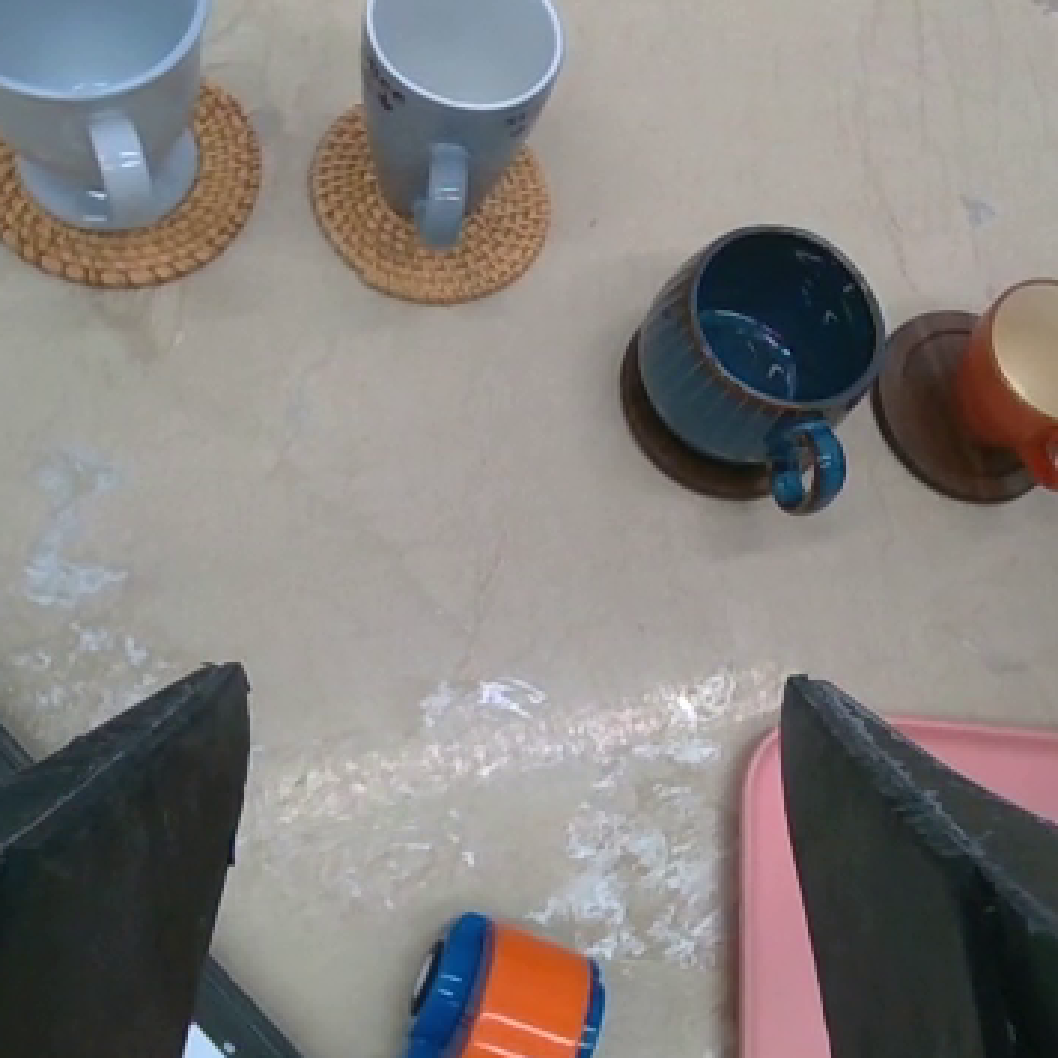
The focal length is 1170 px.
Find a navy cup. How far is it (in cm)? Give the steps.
Location: (758, 344)
Endpoints: (707, 455), (841, 255)
Apparent span = sqrt((841 - 707)^2 + (455 - 255)^2) = 241 px
True span: about 9.1 cm
Distance from the camera = focal length * true span / apparent span = 1170 * 9.1 / 241 = 44.2 cm
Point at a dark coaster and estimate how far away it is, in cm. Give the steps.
Location: (919, 418)
Endpoints: (911, 322), (973, 502)
Apparent span = sqrt((973 - 911)^2 + (502 - 322)^2) = 190 px
True span: about 8.5 cm
Distance from the camera = focal length * true span / apparent span = 1170 * 8.5 / 190 = 52.3 cm
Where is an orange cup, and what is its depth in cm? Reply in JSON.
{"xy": [1044, 379], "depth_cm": 45.0}
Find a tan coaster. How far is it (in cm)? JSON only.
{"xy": [177, 245], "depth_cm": 44.3}
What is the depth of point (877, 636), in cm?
46.6
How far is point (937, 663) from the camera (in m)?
0.47
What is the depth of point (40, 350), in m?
0.42
